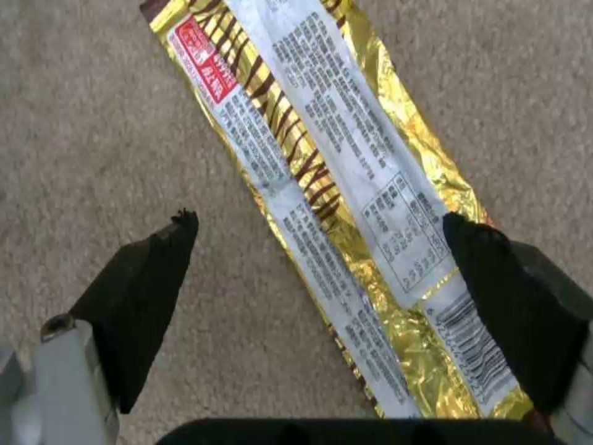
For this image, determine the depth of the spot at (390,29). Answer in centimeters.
13.3 cm
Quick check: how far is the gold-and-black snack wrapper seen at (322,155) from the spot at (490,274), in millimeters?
67 mm
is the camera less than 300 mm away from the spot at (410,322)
yes
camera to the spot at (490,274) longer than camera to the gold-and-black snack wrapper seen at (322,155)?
no
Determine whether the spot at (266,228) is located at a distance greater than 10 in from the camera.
no
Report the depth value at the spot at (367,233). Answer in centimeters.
12.6 cm
